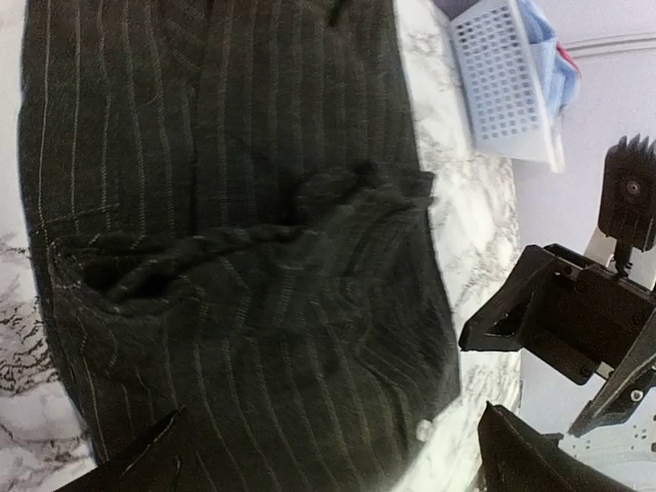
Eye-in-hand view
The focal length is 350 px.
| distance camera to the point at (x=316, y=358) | 6.3 inches. |
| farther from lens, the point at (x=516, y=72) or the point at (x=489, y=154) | The point at (x=489, y=154). |
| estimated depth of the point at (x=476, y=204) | 16.1 inches. |
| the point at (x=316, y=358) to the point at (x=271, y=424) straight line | 1.5 inches. |
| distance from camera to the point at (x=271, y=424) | 5.4 inches. |
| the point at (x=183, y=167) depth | 4.8 inches. |
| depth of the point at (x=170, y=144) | 4.6 inches. |
